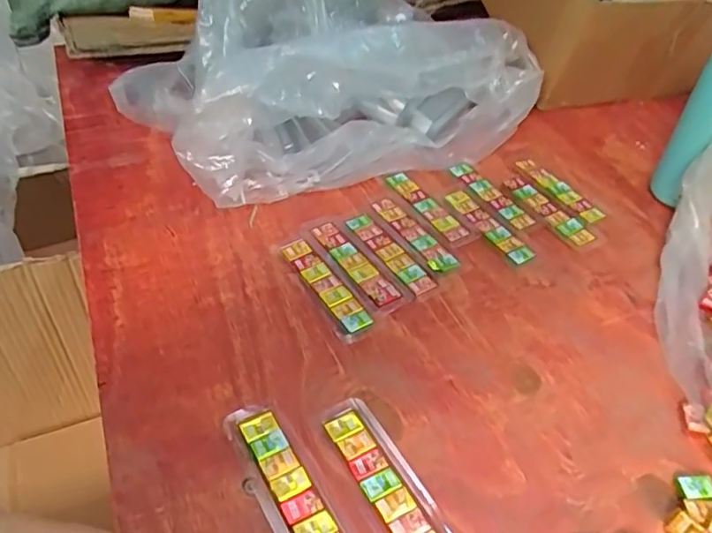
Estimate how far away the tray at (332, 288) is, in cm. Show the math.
Endpoints: (293, 240), (360, 334)
Actual size ≈ 10.6 cm
Size in the image = √((360 - 293)² + (334 - 240)²) = 115 px
Focal length ≈ 600 px
Depth = focal length · actual size / size in the image = 600 · 10.6 / 115 = 55.3 cm
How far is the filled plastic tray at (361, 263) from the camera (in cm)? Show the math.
Endpoints: (314, 227), (396, 305)
Actual size ≈ 10.7 cm
Size in the image = √((396 - 314)² + (305 - 227)²) = 113 px
Depth = focal length · actual size / size in the image = 600 · 10.7 / 113 = 56.8 cm
